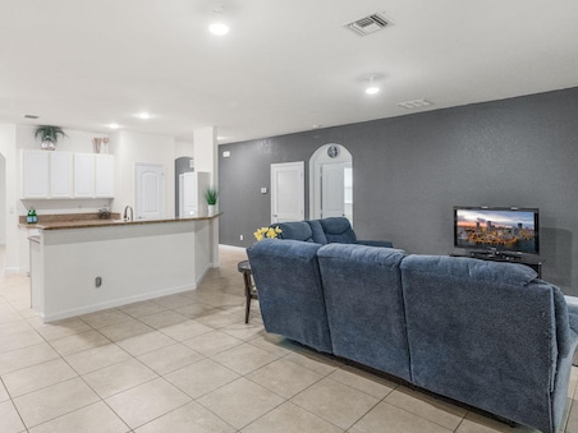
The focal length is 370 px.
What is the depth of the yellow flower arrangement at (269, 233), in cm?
398.6
